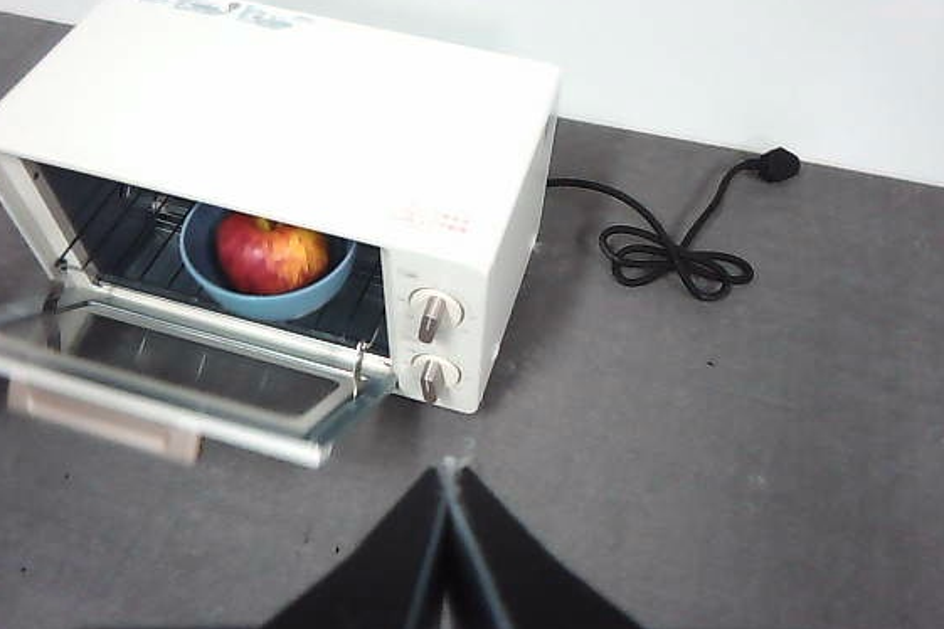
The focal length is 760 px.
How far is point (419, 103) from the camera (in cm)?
52.6
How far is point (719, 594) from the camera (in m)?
0.541
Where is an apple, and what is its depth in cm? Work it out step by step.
Position in the image: (266, 258)
Endpoints: (216, 247), (326, 269)
Apparent size = √((326 − 216)² + (269 − 247)²) = 112 px
True size ≈ 7.8 cm
Distance = focal length × true size / apparent size = 760 × 7.8 / 112 = 52.9 cm
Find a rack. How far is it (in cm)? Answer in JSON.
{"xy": [125, 241], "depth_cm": 59.6}
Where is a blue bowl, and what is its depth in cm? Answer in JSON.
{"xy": [305, 300], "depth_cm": 53.1}
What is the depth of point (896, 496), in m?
0.589
